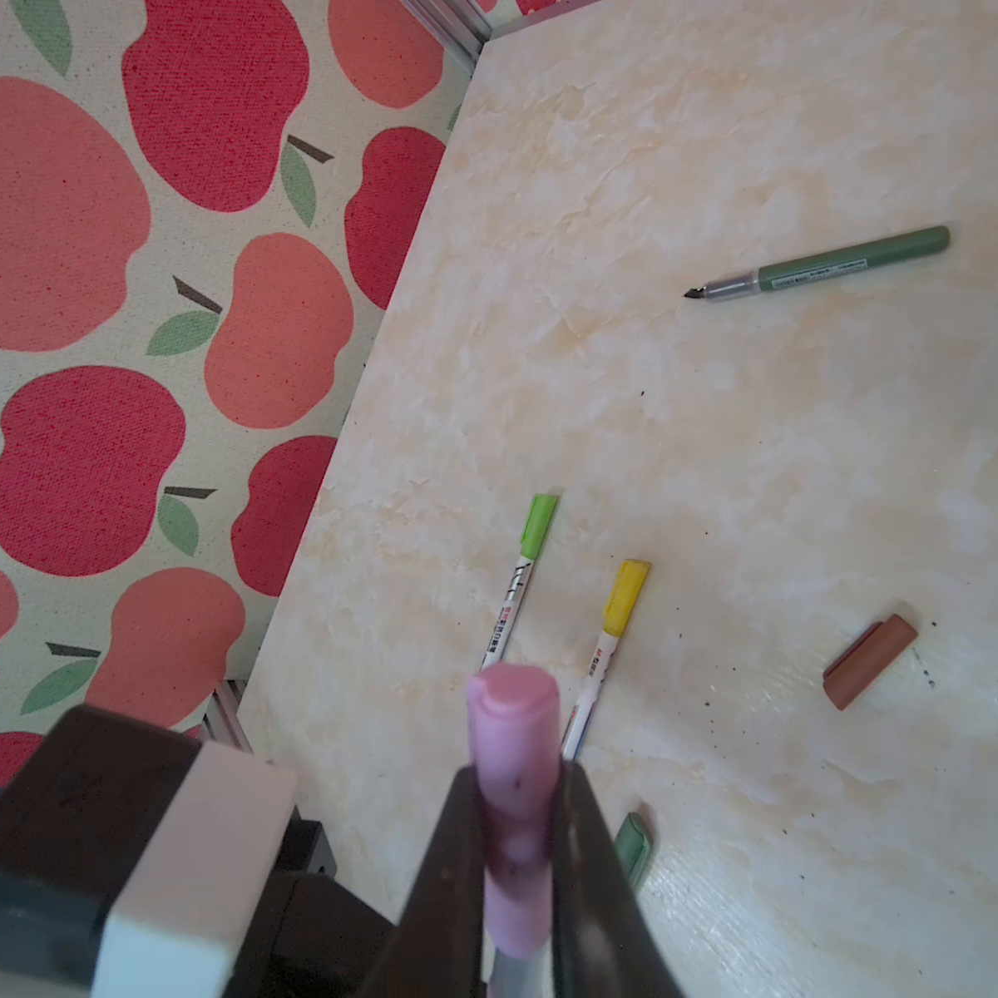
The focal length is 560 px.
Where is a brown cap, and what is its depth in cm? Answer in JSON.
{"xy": [887, 639], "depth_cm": 22.3}
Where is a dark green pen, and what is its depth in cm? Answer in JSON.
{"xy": [916, 244], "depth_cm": 24.9}
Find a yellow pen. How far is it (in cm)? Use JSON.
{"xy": [633, 573], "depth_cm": 30.5}
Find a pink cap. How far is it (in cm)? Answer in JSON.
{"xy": [511, 691], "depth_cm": 8.2}
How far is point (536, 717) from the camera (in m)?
0.080
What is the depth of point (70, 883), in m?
0.085
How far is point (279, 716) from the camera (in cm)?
53.3
